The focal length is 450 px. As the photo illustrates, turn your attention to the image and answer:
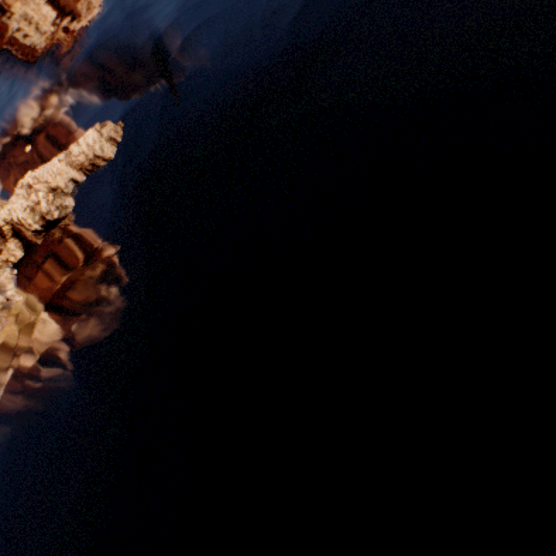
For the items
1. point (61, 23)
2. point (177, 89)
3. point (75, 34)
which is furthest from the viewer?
point (61, 23)

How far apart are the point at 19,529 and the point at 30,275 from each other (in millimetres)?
7758

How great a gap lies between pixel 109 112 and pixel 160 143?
4.52 meters

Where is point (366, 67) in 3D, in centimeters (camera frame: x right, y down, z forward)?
(224, -543, 1118)

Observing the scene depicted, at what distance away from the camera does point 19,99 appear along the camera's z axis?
23.3 meters

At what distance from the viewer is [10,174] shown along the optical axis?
19.6m

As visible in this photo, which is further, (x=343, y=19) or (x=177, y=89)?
(x=177, y=89)

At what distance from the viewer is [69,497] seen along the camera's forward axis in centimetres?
1052

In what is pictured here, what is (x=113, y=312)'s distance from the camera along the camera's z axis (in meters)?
12.3

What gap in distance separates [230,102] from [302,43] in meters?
2.74

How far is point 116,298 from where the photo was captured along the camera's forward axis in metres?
12.4

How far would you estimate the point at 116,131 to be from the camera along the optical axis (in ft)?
52.8

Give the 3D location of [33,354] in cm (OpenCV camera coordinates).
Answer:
(-723, 220, 1335)

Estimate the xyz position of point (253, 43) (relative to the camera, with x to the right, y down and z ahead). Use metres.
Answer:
(-0.83, -7.72, 14.14)

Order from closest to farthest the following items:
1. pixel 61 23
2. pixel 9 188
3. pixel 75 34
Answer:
pixel 9 188
pixel 75 34
pixel 61 23

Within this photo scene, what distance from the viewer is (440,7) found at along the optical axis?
10.7m

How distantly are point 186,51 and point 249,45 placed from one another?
3.28 metres

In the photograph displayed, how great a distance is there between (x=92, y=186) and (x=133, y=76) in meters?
5.36

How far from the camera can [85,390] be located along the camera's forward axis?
38.1 ft

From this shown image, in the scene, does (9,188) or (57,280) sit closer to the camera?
(57,280)

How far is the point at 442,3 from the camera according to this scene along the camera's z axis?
35.2 feet

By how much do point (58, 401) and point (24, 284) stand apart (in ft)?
17.4
